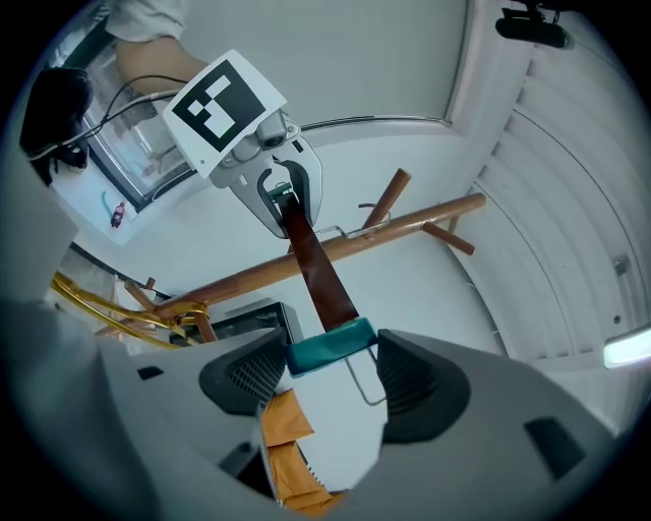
### What's the camera's distance to the spot at pixel x=433, y=304 in centimeters? No need to be exact.
Roughly 125 centimetres.

### What's the camera's distance to the spot at pixel x=227, y=287 in centimeters? No need to be exact.
Roughly 19 centimetres.

### What's the camera's distance to the spot at pixel x=379, y=121 in centimeters? No need to be exact.
Roughly 72 centimetres.

### What's the camera's distance to the spot at pixel x=291, y=282 in centimeters? No need to be exact.
Roughly 143 centimetres.

### What's the camera's distance to the spot at pixel x=232, y=302 in centimeters? No need to be exact.
Roughly 129 centimetres.

